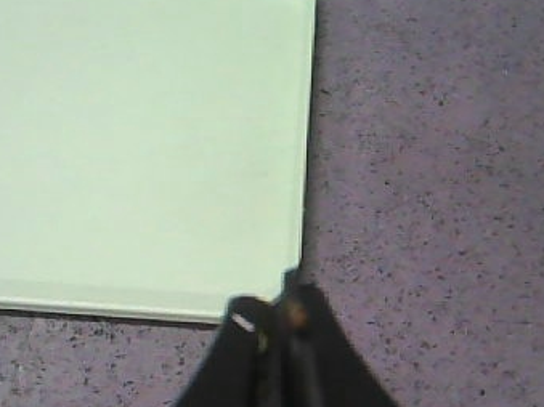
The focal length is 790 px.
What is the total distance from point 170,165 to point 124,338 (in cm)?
9.6

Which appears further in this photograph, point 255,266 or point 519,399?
point 255,266

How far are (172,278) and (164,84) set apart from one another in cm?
12.8

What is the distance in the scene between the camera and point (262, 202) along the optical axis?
1.239ft

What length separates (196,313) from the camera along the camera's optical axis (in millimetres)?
332

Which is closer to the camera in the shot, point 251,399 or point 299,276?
point 251,399

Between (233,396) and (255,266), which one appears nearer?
(233,396)

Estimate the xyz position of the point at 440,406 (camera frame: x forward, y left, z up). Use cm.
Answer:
(31.8, -6.6, -7.8)

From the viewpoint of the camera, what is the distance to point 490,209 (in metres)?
0.38

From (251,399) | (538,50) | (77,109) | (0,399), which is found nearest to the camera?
(251,399)

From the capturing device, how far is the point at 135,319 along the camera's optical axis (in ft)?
1.11

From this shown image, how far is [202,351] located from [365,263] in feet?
0.27

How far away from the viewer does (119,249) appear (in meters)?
0.36

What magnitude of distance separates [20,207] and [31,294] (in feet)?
0.17

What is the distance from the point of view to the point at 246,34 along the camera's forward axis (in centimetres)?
46.3

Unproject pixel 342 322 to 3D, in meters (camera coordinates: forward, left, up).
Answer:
(0.340, -0.030, -0.050)

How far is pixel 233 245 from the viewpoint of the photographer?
362 millimetres

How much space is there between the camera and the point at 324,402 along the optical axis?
0.08 meters

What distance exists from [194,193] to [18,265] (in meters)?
0.09

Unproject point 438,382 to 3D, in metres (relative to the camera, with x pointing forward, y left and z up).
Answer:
(0.324, -0.066, -0.071)

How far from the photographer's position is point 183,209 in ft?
1.23

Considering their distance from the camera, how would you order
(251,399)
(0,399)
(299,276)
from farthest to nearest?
(299,276) > (0,399) > (251,399)

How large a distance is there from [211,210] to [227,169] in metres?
0.03
